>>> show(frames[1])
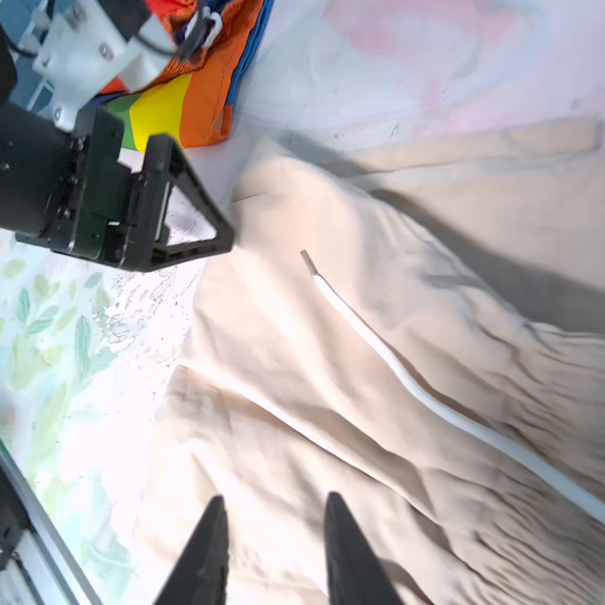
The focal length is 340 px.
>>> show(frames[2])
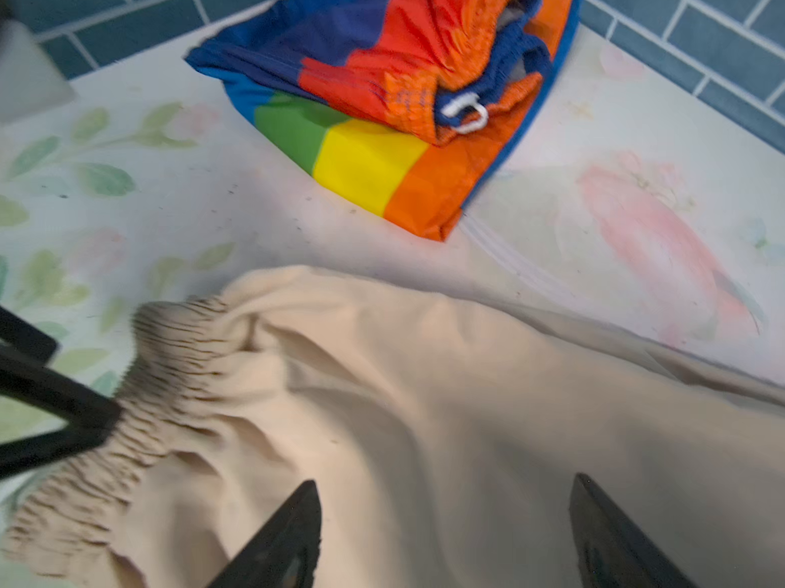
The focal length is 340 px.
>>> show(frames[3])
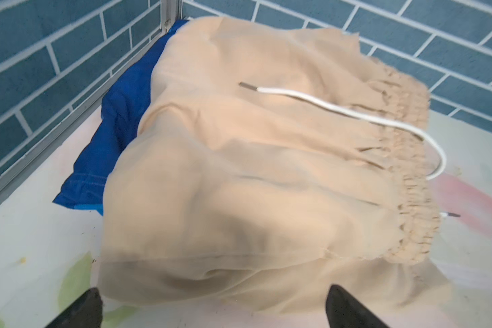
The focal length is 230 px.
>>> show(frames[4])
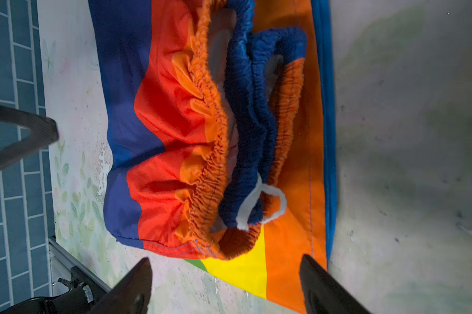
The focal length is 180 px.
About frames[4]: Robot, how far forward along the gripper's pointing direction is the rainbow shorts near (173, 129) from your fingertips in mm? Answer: 87
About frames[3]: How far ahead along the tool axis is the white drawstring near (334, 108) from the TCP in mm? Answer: 150
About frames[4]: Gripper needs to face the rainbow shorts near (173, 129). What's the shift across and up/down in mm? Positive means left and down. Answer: 39, -40
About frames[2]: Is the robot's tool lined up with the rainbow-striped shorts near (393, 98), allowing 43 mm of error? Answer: No.
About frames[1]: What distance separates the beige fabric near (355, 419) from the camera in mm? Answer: 186
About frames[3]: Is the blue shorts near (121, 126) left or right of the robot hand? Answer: left
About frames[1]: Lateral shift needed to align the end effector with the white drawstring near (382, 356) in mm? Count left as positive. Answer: -64
